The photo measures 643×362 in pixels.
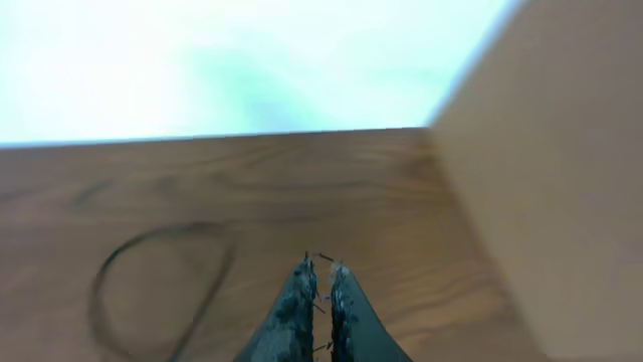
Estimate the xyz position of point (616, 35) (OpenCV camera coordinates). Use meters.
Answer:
(0.300, -0.145, 0.326)

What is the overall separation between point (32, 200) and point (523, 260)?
633mm

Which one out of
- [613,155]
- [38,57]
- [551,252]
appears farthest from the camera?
[551,252]

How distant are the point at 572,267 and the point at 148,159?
559mm

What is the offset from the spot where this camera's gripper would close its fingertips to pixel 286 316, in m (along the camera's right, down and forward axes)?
(-0.006, -0.007, -0.028)

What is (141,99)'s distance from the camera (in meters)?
0.377

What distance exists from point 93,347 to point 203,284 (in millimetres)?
116

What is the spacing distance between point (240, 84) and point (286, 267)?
0.770 feet

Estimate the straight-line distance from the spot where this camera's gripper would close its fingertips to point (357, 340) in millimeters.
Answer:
37

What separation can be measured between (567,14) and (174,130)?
1.632 ft

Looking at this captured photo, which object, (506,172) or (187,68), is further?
(506,172)

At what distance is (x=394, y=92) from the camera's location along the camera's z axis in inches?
19.64

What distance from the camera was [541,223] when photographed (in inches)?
16.63

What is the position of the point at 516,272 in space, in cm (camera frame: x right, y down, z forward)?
(28.6, 13.3, 46.6)

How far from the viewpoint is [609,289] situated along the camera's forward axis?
0.359 m

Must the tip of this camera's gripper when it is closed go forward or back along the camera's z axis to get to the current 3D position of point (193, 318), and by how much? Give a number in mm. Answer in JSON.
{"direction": "forward", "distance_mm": 262}

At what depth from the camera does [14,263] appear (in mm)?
341

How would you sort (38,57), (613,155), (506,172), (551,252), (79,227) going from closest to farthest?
(38,57), (613,155), (79,227), (551,252), (506,172)

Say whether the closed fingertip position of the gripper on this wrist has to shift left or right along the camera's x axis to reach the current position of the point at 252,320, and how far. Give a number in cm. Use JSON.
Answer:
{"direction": "left", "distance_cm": 7.5}

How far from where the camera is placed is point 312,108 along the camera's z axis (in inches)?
18.78

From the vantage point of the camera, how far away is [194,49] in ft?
1.114

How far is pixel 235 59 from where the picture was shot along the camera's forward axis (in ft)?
1.196

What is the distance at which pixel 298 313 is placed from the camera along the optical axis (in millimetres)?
69

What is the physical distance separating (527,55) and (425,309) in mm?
353

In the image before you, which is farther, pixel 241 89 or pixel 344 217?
pixel 344 217

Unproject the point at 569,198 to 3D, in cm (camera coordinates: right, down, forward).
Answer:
(29.9, 2.3, 38.5)

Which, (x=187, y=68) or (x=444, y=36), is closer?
(x=187, y=68)
